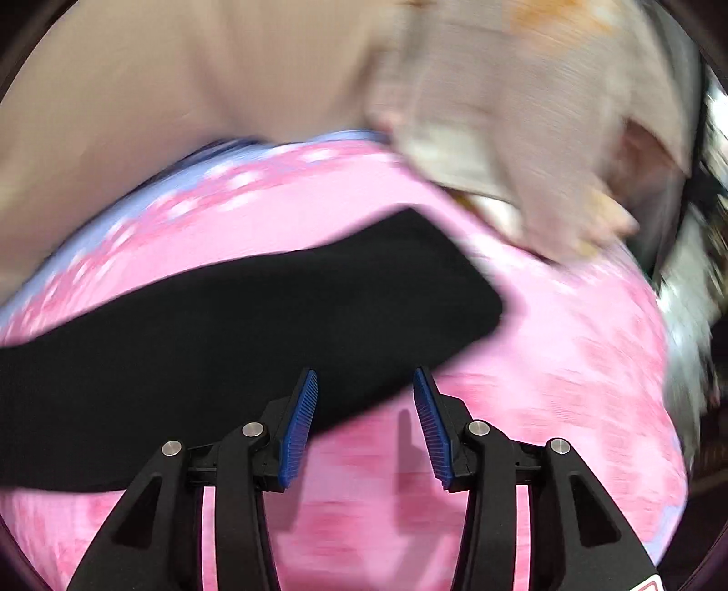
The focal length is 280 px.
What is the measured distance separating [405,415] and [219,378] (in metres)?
0.107

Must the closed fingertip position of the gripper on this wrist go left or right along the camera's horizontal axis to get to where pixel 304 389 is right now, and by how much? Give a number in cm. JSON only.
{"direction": "left", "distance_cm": 2.4}

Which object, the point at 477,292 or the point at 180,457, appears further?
the point at 477,292

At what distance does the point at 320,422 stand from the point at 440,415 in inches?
2.80

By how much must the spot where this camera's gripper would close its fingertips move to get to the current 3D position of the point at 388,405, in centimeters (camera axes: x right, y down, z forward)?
(1.2, 1.5, 0.8)

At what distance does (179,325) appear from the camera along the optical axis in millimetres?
163

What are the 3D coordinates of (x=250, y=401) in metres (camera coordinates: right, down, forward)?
(-0.062, 0.052, 0.138)

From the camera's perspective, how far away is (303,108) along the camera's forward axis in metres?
0.316

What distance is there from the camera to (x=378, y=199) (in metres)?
0.266

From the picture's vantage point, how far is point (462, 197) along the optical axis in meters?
0.270

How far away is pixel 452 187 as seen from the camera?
0.272 m

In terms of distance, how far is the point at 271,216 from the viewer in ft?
0.853

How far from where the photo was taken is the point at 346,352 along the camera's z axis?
15.2 centimetres

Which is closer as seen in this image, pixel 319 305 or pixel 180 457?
pixel 180 457

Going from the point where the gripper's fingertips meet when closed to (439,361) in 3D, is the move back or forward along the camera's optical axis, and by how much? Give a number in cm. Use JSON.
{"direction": "forward", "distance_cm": 2.2}

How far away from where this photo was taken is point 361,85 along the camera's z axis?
0.991 ft

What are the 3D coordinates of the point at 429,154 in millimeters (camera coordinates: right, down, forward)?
(75, -171, 277)

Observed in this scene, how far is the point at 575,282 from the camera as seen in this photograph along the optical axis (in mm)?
236

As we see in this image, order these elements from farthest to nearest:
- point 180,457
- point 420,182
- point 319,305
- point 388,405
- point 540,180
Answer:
point 420,182, point 540,180, point 319,305, point 388,405, point 180,457

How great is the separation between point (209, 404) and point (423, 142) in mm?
323

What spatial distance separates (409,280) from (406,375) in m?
0.063

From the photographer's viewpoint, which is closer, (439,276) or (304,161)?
(439,276)

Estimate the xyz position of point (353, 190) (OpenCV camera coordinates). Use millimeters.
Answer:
(-11, -122, 278)

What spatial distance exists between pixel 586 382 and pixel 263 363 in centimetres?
22.3

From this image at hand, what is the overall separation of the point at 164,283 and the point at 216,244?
0.073 meters

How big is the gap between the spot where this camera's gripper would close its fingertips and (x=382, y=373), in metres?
0.019

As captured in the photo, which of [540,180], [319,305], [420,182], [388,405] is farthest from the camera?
[420,182]
